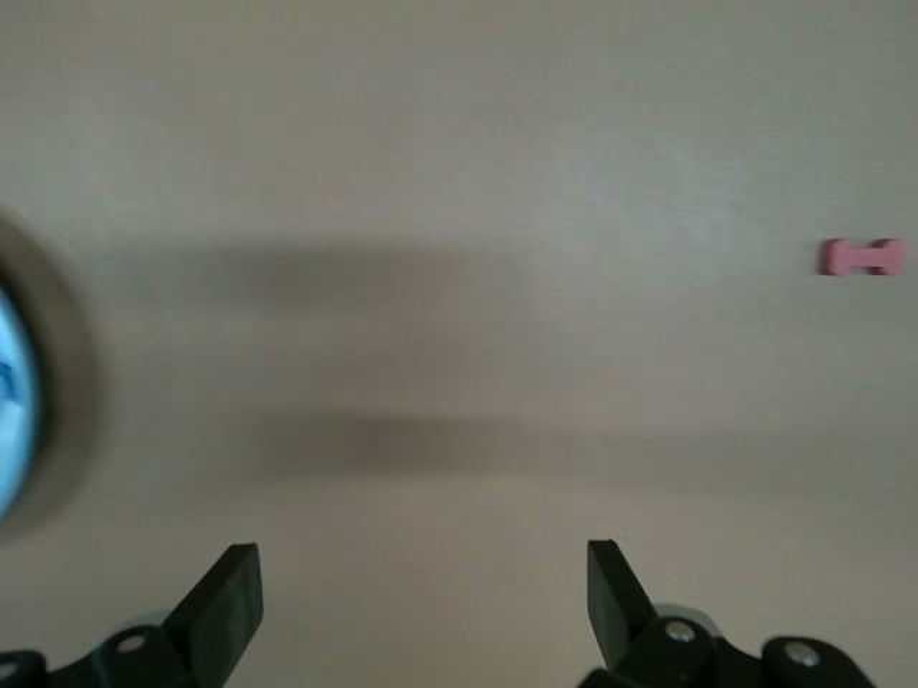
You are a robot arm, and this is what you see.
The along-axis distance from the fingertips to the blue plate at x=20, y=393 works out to 10.1 cm.
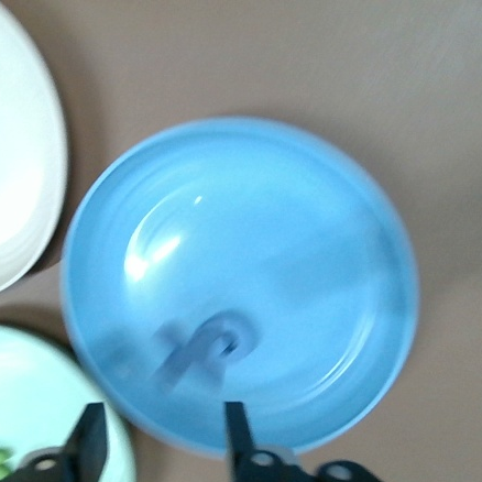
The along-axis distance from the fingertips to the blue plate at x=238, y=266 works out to 9.3 cm.
